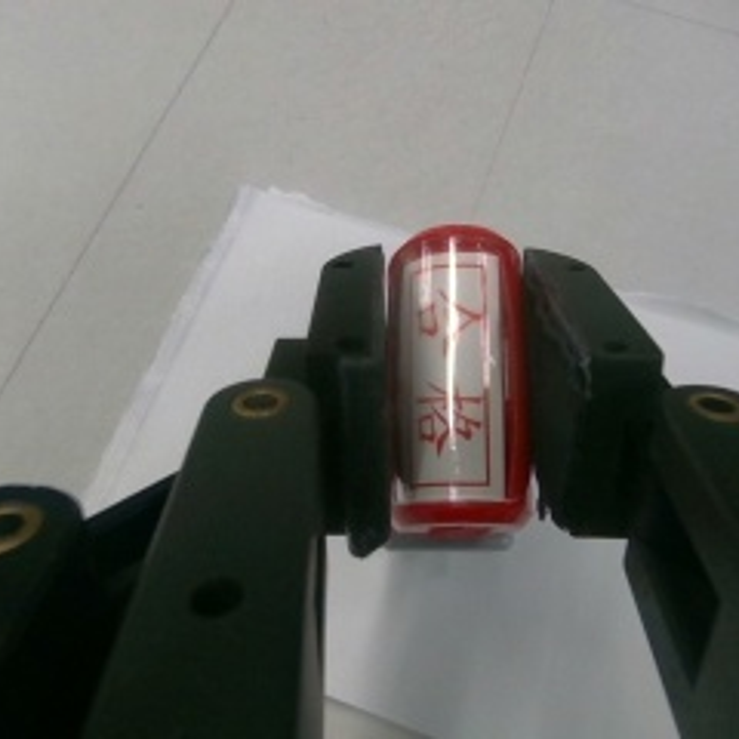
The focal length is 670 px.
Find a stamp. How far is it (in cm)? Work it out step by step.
Location: (457, 377)
Opposite edges: (458, 226), (458, 540)
Size in pixels = 540 - 226 = 314 px
Real size ≈ 5.0 cm
Depth = focal length × real size / size in pixels = 670 × 5.0 / 314 = 10.7 cm
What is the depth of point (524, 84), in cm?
19.3
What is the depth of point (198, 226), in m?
0.17
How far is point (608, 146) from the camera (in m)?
0.19
